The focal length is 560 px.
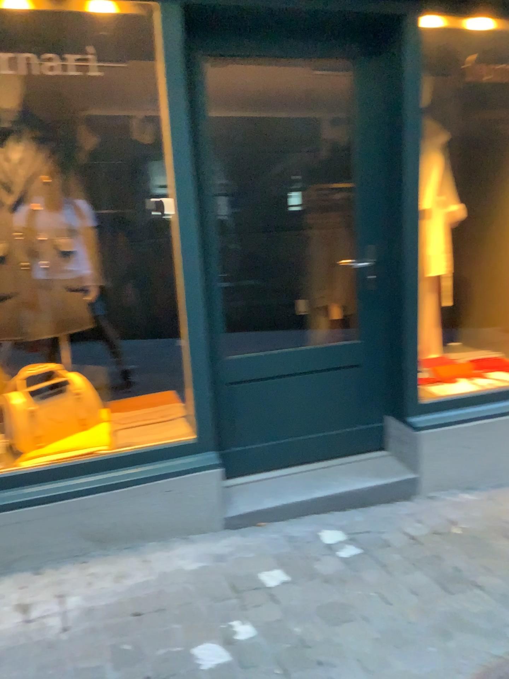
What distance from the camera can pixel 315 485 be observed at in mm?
2512

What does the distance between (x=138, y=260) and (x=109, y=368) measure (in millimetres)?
732

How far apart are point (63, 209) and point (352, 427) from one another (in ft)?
5.45

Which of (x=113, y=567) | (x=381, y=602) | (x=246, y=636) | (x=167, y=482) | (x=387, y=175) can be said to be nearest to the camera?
(x=246, y=636)

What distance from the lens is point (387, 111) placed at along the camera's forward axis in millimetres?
2480

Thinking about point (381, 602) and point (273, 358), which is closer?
point (381, 602)

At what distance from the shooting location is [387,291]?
8.65 ft

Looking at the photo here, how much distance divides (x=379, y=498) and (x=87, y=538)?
4.09 ft

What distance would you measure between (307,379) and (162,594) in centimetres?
113

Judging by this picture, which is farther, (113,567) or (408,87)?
(408,87)

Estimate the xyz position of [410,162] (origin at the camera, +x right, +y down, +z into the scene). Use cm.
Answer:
(68, -73, 240)

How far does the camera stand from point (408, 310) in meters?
2.55

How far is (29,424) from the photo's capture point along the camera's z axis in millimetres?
2326

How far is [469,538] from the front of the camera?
2211 mm

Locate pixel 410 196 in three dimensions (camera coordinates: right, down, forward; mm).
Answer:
(686, -591, 2443)

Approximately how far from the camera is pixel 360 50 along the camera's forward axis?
2404 millimetres

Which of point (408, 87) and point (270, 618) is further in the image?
point (408, 87)

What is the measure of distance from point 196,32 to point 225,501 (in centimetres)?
191

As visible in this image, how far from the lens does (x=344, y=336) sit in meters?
2.73

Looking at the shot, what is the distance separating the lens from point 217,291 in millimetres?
2379

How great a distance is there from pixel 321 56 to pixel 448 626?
2.21m

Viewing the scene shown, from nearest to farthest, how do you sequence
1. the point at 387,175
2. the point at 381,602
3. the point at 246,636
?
1. the point at 246,636
2. the point at 381,602
3. the point at 387,175

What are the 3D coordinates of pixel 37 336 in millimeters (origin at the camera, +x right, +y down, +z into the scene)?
(-937, 21, 2430)
